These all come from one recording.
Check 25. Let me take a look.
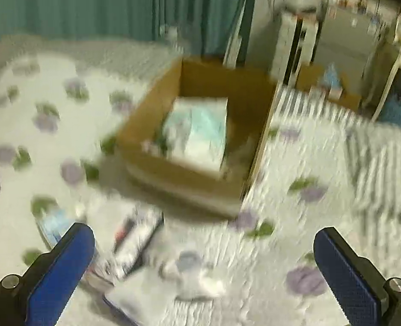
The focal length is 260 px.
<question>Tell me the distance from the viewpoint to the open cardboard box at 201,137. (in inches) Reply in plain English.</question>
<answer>The camera is separated from the open cardboard box at 201,137 by 15.7 in.</answer>
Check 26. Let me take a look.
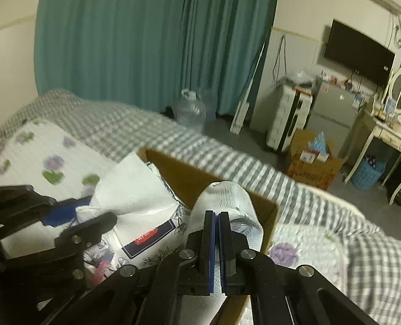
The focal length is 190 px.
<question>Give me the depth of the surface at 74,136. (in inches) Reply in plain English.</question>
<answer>In this image, the depth of the surface at 74,136 is roughly 14.8 in.</answer>
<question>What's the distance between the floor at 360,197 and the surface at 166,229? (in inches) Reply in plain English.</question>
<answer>From the floor at 360,197 to the surface at 166,229 it is 73.9 in.</answer>
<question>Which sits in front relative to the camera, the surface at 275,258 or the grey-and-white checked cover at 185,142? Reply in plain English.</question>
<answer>For the surface at 275,258 versus the grey-and-white checked cover at 185,142, closer to the camera is the surface at 275,258.</answer>
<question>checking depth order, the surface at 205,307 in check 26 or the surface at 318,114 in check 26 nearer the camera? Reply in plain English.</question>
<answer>Between the surface at 318,114 in check 26 and the surface at 205,307 in check 26, the nearer to the camera turns out to be the surface at 205,307 in check 26.</answer>
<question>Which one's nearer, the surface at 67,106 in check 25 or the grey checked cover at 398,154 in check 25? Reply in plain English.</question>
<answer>Depth-wise, of the surface at 67,106 in check 25 and the grey checked cover at 398,154 in check 25, the nearer is the grey checked cover at 398,154 in check 25.</answer>
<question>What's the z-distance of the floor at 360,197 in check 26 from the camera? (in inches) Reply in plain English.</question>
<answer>Measured from the camera, the floor at 360,197 in check 26 is 49.7 in away.</answer>
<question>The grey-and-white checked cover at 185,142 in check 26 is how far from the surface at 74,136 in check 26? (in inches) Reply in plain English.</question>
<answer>The real-world distance between the surface at 74,136 in check 26 and the grey-and-white checked cover at 185,142 in check 26 is approximately 10.7 in.</answer>
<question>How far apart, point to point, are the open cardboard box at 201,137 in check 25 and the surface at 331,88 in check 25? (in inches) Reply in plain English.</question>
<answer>Measured in 3D, the distance from the open cardboard box at 201,137 in check 25 to the surface at 331,88 in check 25 is 52.7 in.</answer>
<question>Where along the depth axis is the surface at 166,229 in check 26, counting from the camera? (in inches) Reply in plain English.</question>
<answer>The distance from the camera to the surface at 166,229 in check 26 comes out to 6.2 in.</answer>
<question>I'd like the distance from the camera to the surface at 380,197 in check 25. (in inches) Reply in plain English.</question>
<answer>The camera is separated from the surface at 380,197 in check 25 by 12.9 in.</answer>
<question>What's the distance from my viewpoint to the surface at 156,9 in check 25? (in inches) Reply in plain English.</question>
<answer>The surface at 156,9 in check 25 lies at roughly 81.1 in from the camera.</answer>
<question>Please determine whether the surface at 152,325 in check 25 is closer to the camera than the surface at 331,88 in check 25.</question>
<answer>Yes</answer>
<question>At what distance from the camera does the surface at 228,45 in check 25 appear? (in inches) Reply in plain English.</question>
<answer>The distance from the camera to the surface at 228,45 in check 25 is 81.0 in.</answer>
